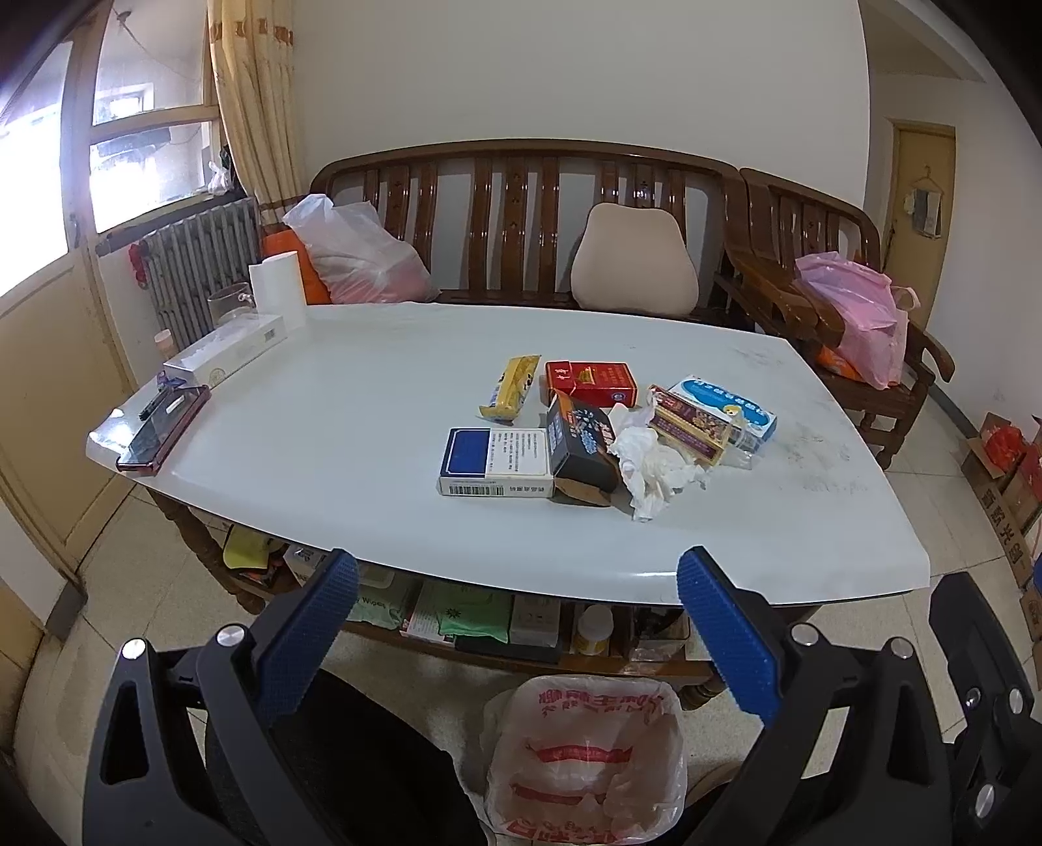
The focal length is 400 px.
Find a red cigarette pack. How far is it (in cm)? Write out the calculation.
Pixel: (598, 383)
Edges: (547, 383), (636, 385)
Size in the image = √((636 - 547)² + (385 - 383)²) = 89 px
Real size ≈ 8.8 cm
Distance from the camera = focal length × real size / size in the image = 400 × 8.8 / 89 = 39.6 cm
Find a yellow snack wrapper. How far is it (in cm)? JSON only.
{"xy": [508, 395], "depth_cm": 36.0}
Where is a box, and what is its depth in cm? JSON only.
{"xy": [233, 345], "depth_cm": 45.6}
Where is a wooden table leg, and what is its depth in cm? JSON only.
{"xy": [193, 530], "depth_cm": 51.7}
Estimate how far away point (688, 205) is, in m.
1.185
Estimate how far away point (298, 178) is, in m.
1.167
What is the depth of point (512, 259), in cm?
130.5
